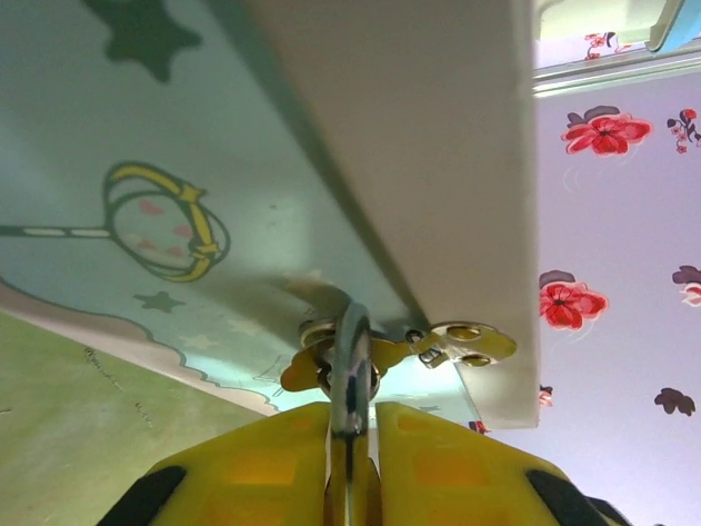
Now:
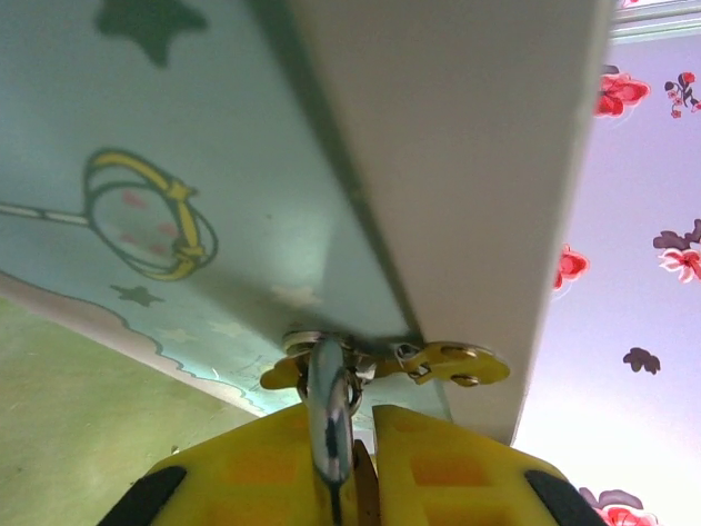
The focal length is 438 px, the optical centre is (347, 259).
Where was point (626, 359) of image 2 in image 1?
[657, 400]
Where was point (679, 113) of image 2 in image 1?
[684, 149]
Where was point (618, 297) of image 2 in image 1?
[641, 335]
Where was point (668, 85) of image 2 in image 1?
[670, 122]
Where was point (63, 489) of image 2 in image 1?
out of view
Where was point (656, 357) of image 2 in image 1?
[689, 398]
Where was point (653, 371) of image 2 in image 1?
[688, 413]
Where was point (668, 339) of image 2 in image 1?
[699, 378]
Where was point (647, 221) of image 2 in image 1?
[663, 258]
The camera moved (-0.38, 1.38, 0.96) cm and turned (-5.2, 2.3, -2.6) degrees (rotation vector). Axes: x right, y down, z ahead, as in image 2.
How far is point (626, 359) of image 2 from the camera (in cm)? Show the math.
In image 1: (657, 400)
Lens distortion: small
Corrected for the turn = (657, 400) rotated by (5.2, -2.3, 2.6) degrees = (619, 367)
Parallax in y = 367 - 359 = 8 px, too small to triangulate
Estimated depth ≈ 58.5 cm
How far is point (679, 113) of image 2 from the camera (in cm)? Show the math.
In image 1: (684, 149)
Lens distortion: small
Corrected for the turn = (684, 149) rotated by (5.2, -2.3, 2.6) degrees = (670, 125)
Parallax in y = 125 - 113 = 12 px
Pixels from centre = 125 - 259 = -134 px
Depth = (focal length · move down - pixels from centre · move ahead) / parallax = (438 · 1.38 - (-134) · 0.96) / 12 = (604.44 - (-128.64)) / 12 = 733.08 / 12 = 61.1 cm
